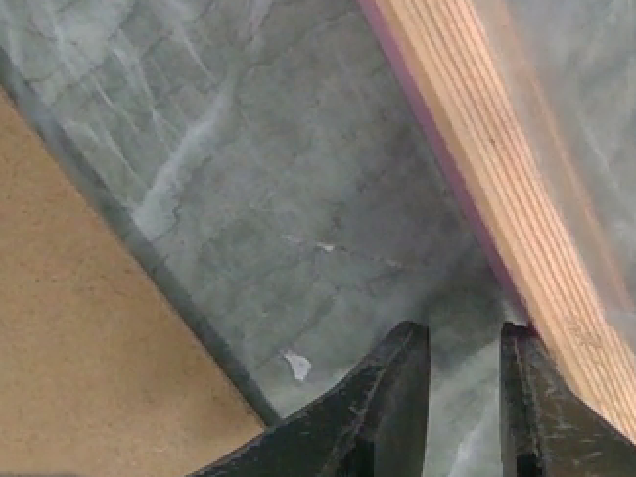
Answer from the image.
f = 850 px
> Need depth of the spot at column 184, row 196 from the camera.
138 mm.
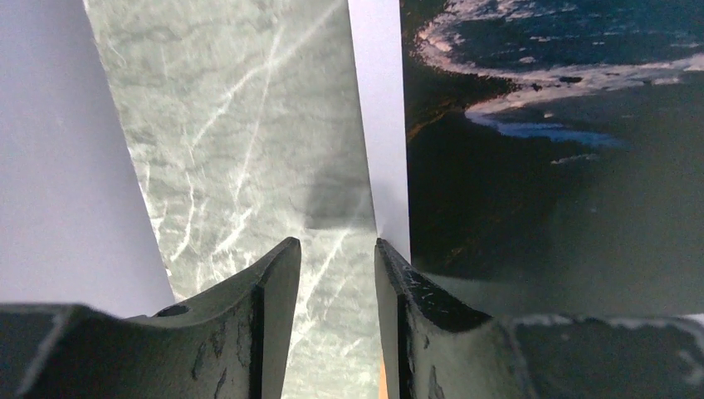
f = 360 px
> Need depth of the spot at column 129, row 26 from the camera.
135 mm.
